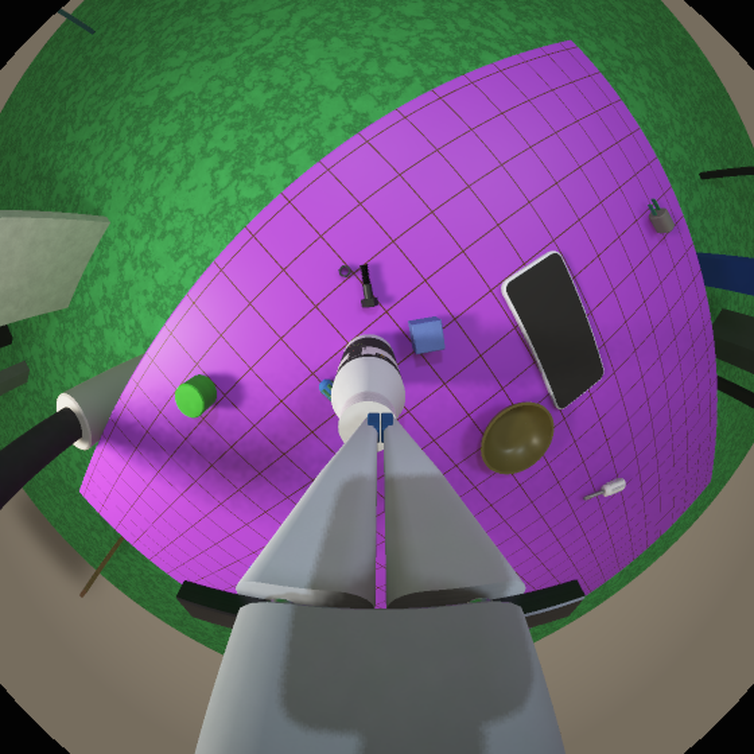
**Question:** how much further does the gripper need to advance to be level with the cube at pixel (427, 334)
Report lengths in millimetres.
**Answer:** 115 mm

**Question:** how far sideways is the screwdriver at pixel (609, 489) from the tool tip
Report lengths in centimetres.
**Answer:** right by 33.2 cm

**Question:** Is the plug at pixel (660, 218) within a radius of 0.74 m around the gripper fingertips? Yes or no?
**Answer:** yes

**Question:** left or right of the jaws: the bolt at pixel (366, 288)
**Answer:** left

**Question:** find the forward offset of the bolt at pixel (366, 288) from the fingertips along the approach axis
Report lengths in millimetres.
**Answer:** 129 mm

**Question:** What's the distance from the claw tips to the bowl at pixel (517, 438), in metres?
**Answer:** 0.227 m

